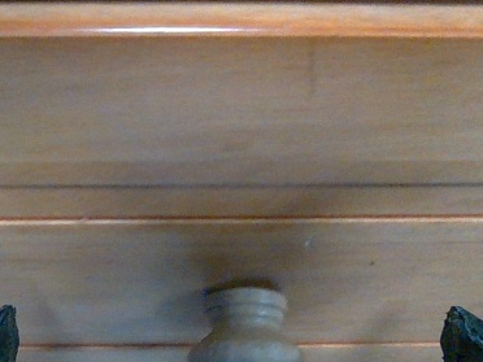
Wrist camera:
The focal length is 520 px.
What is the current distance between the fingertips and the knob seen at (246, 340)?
0.007 metres
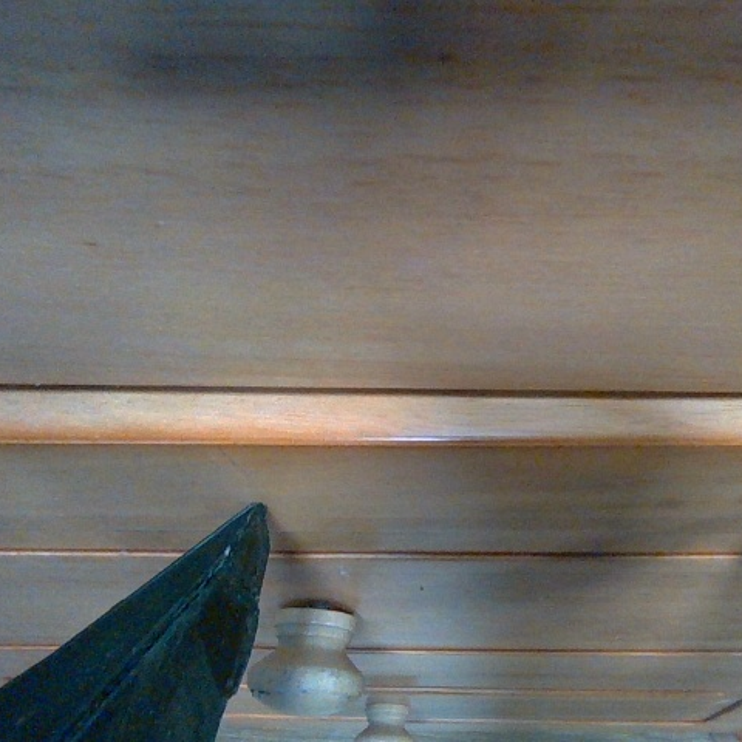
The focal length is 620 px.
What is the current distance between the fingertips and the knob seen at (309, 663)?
0.055 metres
